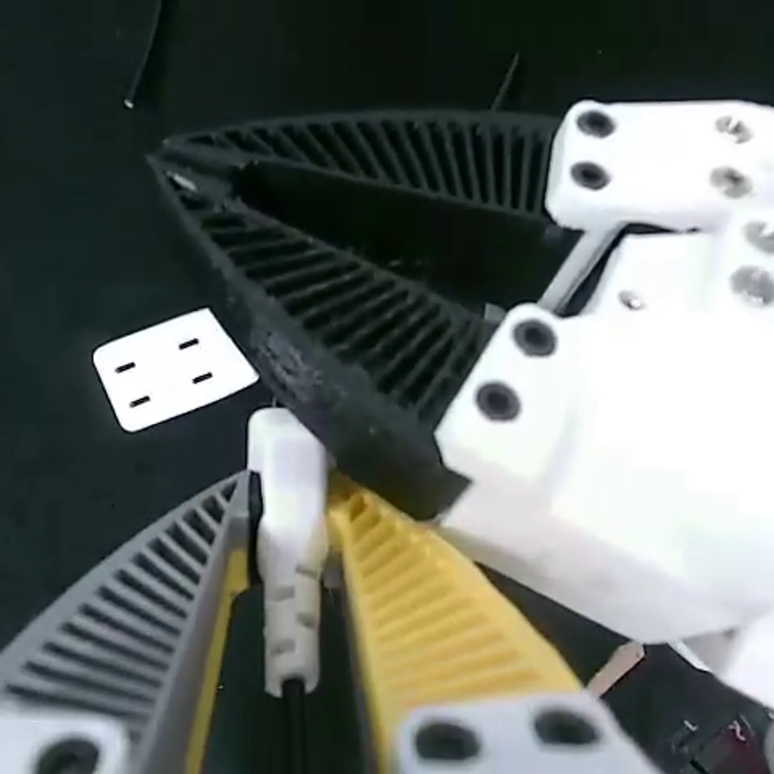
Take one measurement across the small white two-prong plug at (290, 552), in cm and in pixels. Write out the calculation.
Physical size ≈ 1.1 cm
Edge pixels: (257, 552), (326, 552)
Apparent size = 326 - 257 = 69 px
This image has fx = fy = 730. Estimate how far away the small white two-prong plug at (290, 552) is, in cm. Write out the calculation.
Distance from the camera = focal length · physical size / apparent size = 730 · 1.1 / 69 = 11.6 cm
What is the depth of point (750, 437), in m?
0.089
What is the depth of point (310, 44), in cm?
27.7
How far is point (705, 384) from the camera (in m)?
0.091
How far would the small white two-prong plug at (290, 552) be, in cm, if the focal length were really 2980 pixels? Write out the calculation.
Distance from the camera = focal length · physical size / apparent size = 2980 · 1.1 / 69 = 47.5 cm
